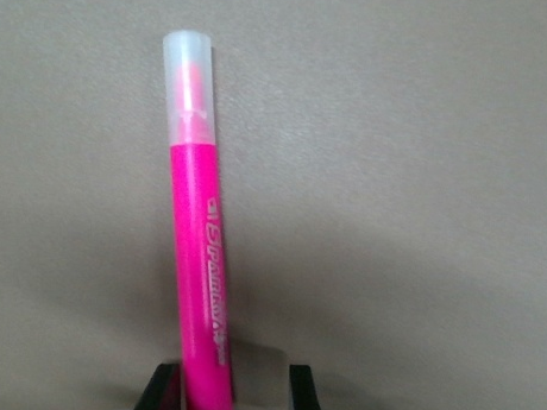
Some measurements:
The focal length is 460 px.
Between the marker @ (201, 262) and the point at (391, 270), the distance is 6.2cm.
The distance from the camera to the marker @ (201, 262) is 14.5cm.
The scene depth at the point at (464, 289) is 15.2cm.
As far as I can tell, the point at (429, 21) is 14.7cm from the camera.
The point at (391, 270) is at a depth of 15.2cm.
